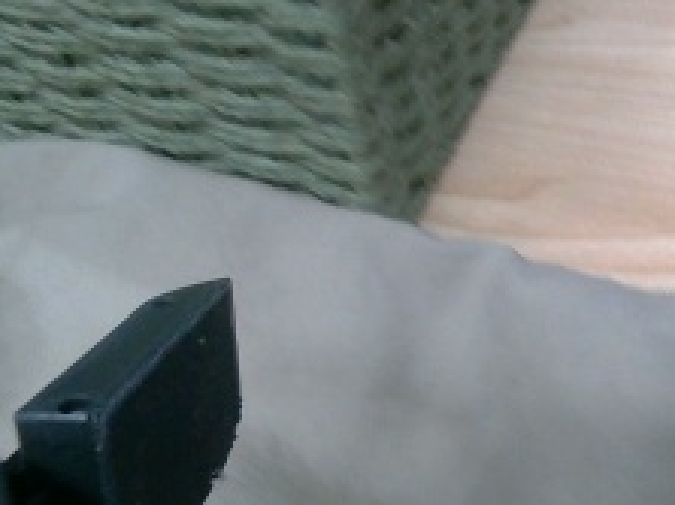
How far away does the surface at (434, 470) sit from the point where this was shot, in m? 0.123 meters
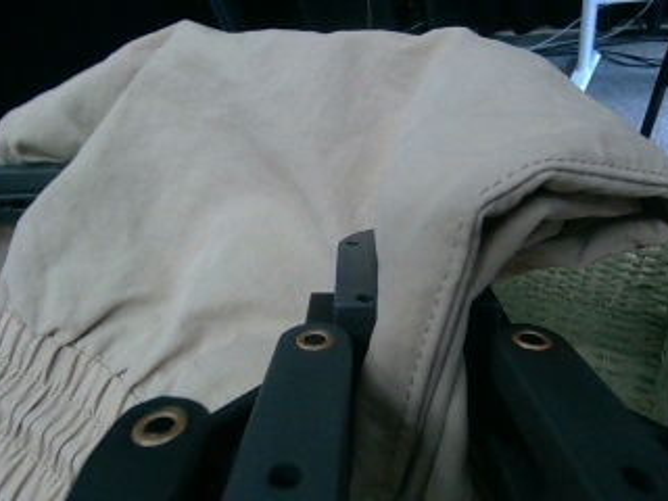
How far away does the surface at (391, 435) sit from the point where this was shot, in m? 0.071 meters
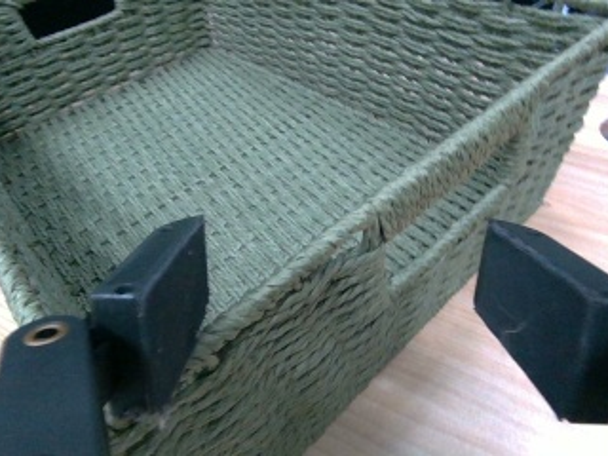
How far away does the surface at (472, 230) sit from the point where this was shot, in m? 0.182 meters
